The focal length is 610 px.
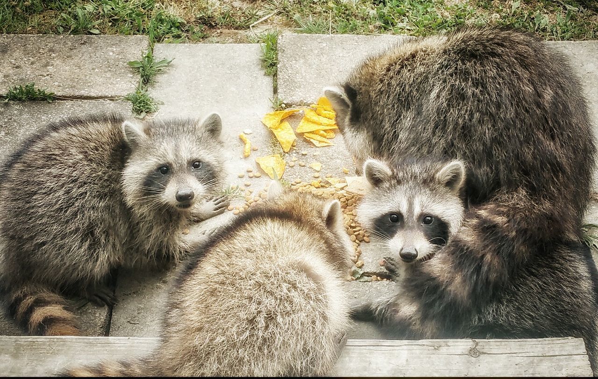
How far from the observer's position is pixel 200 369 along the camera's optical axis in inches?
108

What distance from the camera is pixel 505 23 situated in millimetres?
5980

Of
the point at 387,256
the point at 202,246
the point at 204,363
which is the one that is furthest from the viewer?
the point at 387,256

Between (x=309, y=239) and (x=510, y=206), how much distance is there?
1143 mm

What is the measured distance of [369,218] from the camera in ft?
12.9

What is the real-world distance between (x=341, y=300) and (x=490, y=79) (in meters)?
1.63

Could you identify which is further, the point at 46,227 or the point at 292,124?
the point at 292,124

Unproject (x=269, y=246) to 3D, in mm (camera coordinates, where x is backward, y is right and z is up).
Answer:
(-3225, -155, -303)

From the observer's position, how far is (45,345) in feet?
9.84

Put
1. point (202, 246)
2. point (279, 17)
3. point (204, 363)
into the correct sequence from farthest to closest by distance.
point (279, 17), point (202, 246), point (204, 363)

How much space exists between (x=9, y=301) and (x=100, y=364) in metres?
1.21

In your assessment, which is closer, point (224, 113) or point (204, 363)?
point (204, 363)

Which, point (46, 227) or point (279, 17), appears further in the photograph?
point (279, 17)

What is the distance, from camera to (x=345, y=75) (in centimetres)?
548

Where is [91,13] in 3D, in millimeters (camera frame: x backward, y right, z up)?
(-6090, -2085, 1764)

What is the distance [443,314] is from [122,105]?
3299 millimetres

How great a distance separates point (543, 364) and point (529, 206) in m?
0.94

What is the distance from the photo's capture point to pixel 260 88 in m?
5.42

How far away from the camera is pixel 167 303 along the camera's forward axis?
328 centimetres

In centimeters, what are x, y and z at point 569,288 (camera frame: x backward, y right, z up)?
(-325, 145, -53)

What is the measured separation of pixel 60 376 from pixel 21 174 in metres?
1.60

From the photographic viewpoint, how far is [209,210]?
4613mm

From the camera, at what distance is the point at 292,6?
6.32 meters
